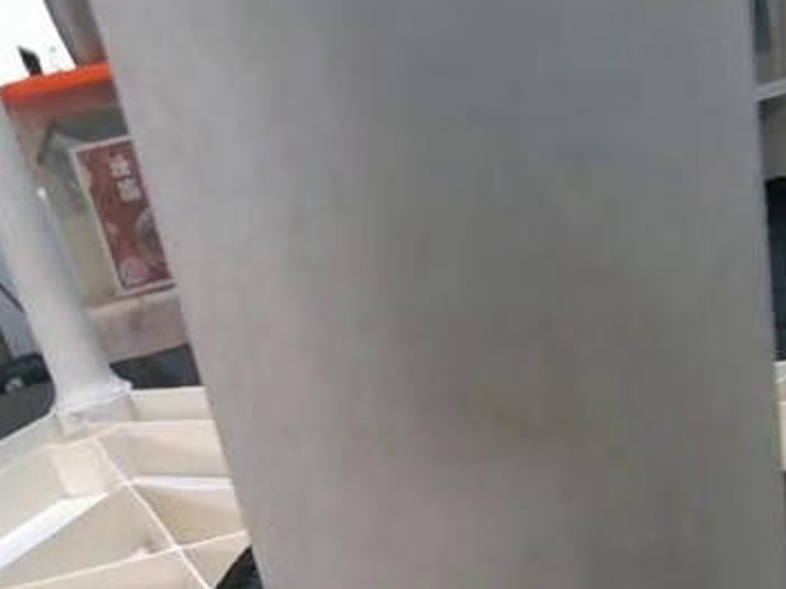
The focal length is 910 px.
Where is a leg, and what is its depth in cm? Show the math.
Pixel: (467, 331)
Edges: (219, 434), (774, 395)
Apparent span = √((774 − 219)² + (434 − 395)²) = 556 px
Actual span ≈ 3.5 cm
Depth = focal length × actual span ÷ apparent span = 910 × 3.5 ÷ 556 = 5.7 cm
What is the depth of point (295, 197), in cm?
5.4
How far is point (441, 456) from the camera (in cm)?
5.2
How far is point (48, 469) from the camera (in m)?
0.481
